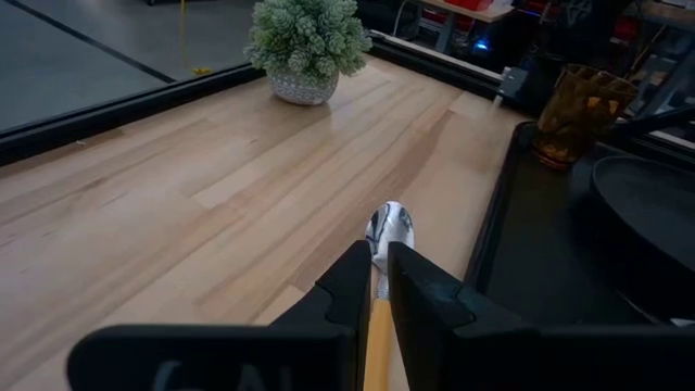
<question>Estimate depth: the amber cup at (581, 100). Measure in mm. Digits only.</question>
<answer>419</answer>
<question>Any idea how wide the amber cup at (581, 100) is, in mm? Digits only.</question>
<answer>75</answer>
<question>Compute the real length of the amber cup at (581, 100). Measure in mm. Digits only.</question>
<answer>133</answer>
